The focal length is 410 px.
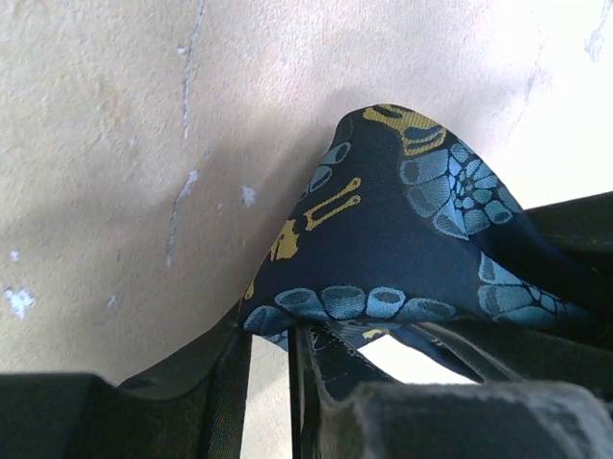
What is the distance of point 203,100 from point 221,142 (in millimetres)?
13

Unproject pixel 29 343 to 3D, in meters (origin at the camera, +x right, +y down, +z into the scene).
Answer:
(-0.074, 0.031, 0.107)

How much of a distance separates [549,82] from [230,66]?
21.2cm

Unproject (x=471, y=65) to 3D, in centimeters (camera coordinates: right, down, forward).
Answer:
(7.7, -7.7, 19.4)

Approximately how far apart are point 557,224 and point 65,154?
12.5cm

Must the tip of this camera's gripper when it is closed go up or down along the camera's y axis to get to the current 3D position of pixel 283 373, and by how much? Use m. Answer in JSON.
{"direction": "down", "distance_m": 0.035}

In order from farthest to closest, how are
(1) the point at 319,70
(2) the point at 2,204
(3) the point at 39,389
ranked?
1. (1) the point at 319,70
2. (2) the point at 2,204
3. (3) the point at 39,389

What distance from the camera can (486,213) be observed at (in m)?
0.105

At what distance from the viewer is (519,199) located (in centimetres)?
26.6

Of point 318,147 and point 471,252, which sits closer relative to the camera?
point 471,252

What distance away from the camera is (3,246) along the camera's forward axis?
0.320ft

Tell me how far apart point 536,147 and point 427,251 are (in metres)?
0.207

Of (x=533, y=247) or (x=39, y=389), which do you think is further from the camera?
(x=533, y=247)

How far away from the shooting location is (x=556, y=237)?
103mm

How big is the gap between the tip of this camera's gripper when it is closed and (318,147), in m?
0.058

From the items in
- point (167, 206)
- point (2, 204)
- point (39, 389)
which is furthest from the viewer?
point (167, 206)

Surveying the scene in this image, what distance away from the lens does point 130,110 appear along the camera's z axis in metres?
0.107

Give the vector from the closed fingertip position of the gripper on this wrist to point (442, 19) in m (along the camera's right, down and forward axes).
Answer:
(0.068, -0.114, 0.025)

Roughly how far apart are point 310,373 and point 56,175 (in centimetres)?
7.8

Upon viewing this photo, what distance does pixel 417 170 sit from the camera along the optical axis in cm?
10.4

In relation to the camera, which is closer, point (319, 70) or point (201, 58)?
point (201, 58)

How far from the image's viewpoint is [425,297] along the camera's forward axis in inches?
3.82

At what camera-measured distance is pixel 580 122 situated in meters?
0.293

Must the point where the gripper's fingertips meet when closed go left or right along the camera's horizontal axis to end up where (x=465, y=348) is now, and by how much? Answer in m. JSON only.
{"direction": "right", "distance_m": 0.052}

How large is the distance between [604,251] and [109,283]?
12.7cm

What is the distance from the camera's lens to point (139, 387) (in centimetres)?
6.9

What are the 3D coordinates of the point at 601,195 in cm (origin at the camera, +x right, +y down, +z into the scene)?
(7.1, -0.8, 10.0)
